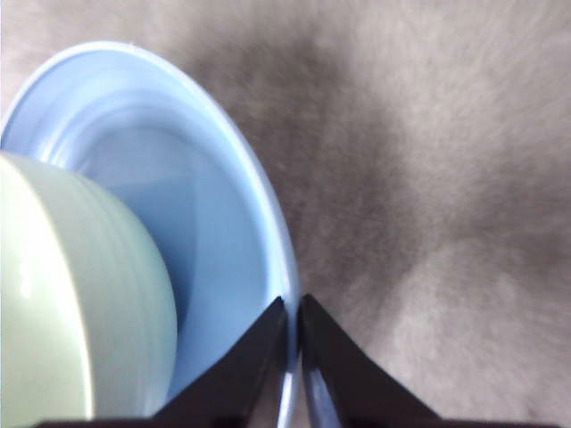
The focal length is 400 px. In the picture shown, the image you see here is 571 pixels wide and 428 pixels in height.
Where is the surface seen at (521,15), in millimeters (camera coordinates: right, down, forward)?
(81, -70, 143)

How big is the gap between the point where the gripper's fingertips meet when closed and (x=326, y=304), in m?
0.048

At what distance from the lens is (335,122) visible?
0.176m

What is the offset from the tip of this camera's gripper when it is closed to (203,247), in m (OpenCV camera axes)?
(-0.034, -0.017, 0.028)

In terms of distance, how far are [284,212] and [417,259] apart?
0.062 m

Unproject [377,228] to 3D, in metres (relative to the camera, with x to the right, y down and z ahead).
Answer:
(0.034, 0.006, 0.161)

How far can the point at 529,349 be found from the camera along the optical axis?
130 millimetres

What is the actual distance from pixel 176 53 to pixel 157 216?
115 mm

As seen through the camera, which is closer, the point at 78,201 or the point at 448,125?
the point at 78,201

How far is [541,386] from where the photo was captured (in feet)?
0.417

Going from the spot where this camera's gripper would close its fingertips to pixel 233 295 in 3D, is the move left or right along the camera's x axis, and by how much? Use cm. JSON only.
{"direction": "left", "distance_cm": 2.2}

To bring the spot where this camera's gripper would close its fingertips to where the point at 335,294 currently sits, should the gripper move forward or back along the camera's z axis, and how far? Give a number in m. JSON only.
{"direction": "forward", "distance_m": 0.044}

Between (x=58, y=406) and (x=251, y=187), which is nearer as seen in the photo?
(x=251, y=187)

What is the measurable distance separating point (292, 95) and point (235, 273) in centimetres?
9.2

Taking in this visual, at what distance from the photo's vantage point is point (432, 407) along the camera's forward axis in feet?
0.474

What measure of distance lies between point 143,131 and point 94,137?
30 millimetres

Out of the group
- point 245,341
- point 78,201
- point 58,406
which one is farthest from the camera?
point 58,406

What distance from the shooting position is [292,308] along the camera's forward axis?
4.50 inches

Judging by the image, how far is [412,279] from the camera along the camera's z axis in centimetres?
15.2

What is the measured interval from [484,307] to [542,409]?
0.034m

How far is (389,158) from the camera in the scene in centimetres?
16.2

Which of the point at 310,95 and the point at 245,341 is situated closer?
the point at 245,341

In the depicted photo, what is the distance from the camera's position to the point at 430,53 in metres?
0.158

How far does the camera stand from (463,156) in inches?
5.82

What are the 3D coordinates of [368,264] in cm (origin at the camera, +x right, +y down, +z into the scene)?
(3.1, 2.1, 16.2)

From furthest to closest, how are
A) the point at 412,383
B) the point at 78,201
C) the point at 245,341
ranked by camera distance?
the point at 412,383
the point at 78,201
the point at 245,341

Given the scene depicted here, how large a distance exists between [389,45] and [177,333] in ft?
0.470
